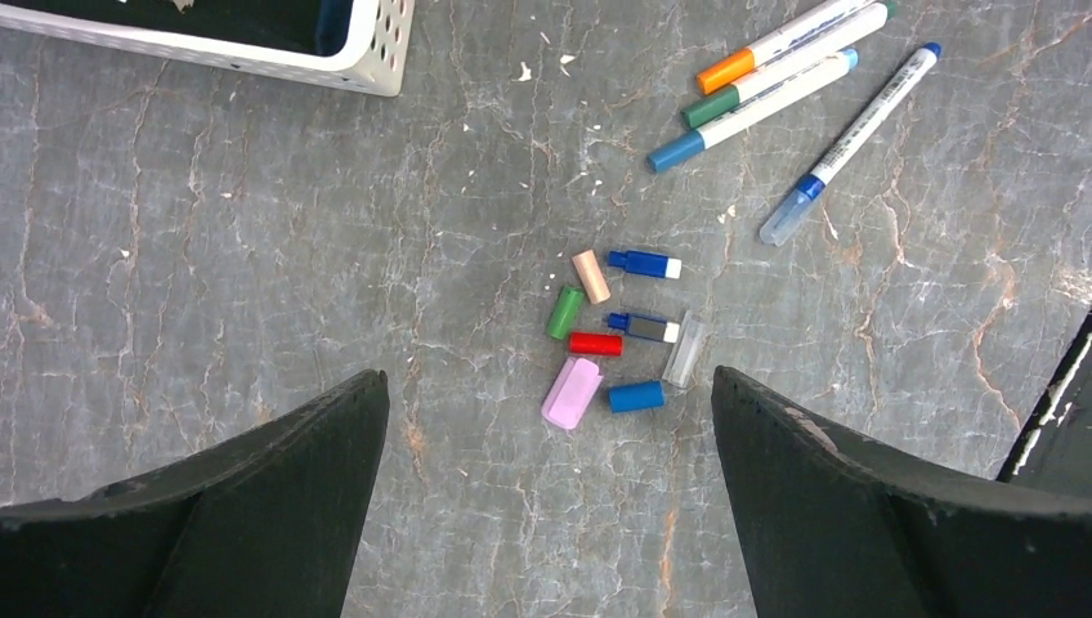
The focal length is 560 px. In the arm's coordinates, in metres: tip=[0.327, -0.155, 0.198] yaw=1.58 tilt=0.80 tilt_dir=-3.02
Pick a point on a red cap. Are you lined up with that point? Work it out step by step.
Red cap: at (585, 341)
Spot straight below the gripper: (586, 313)
Error right in the image: about 0.000 m
Error up in the image: about -0.016 m
Image right, in the arm's axes = (cos(yaw), sin(yaw)) = (cos(1.58), sin(1.58)) = (-0.009, 1.000)
Image up, in the arm's axes = (-sin(yaw), cos(yaw)) = (-1.000, -0.009)
Move = error right * image right + error up * image up = 0.000 * (-0.009, 1.000) + (-0.016) * (-1.000, -0.009) = (0.016, 0.000) m
Goal = tip + move = (0.327, -0.155) + (0.016, 0.000) = (0.343, -0.155) m
Distance to move = sqrt(0.016^2 + 0.000^2) = 0.016 m
Lined up (within 0.02 m)? 0.016 < 0.02, so yes
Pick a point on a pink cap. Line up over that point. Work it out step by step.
Pink cap: at (578, 380)
Spot straight below the gripper: (586, 313)
Error right in the image: about -0.003 m
Error up in the image: about -0.038 m
Image right, in the arm's axes = (cos(yaw), sin(yaw)) = (cos(1.58), sin(1.58)) = (-0.009, 1.000)
Image up, in the arm's axes = (-sin(yaw), cos(yaw)) = (-1.000, -0.009)
Move = error right * image right + error up * image up = -0.003 * (-0.009, 1.000) + (-0.038) * (-1.000, -0.009) = (0.038, -0.003) m
Goal = tip + move = (0.327, -0.155) + (0.038, -0.003) = (0.365, -0.158) m
Distance to move = sqrt(0.038^2 + (-0.003)^2) = 0.038 m
Lined up before the move (within 0.02 m)? 0.038 >= 0.02, so no
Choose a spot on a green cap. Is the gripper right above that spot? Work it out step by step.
Green cap: at (567, 308)
Spot straight below the gripper: (586, 313)
Error right in the image: about -0.011 m
Error up in the image: about 0.003 m
Image right, in the arm's axes = (cos(yaw), sin(yaw)) = (cos(1.58), sin(1.58)) = (-0.009, 1.000)
Image up, in the arm's axes = (-sin(yaw), cos(yaw)) = (-1.000, -0.009)
Move = error right * image right + error up * image up = -0.011 * (-0.009, 1.000) + 0.003 * (-1.000, -0.009) = (-0.003, -0.011) m
Goal = tip + move = (0.327, -0.155) + (-0.003, -0.011) = (0.324, -0.166) m
Distance to move = sqrt((-0.003)^2 + (-0.011)^2) = 0.011 m
Lined up (within 0.02 m)? 0.011 < 0.02, so yes
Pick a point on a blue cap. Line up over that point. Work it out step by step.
Blue cap: at (676, 151)
Spot straight below the gripper: (586, 313)
Error right in the image: about 0.051 m
Error up in the image: about 0.092 m
Image right, in the arm's axes = (cos(yaw), sin(yaw)) = (cos(1.58), sin(1.58)) = (-0.009, 1.000)
Image up, in the arm's axes = (-sin(yaw), cos(yaw)) = (-1.000, -0.009)
Move = error right * image right + error up * image up = 0.051 * (-0.009, 1.000) + 0.092 * (-1.000, -0.009) = (-0.092, 0.050) m
Goal = tip + move = (0.327, -0.155) + (-0.092, 0.050) = (0.235, -0.105) m
Distance to move = sqrt((-0.092)^2 + 0.050^2) = 0.105 m
Lined up before the move (within 0.02 m)? 0.105 >= 0.02, so no
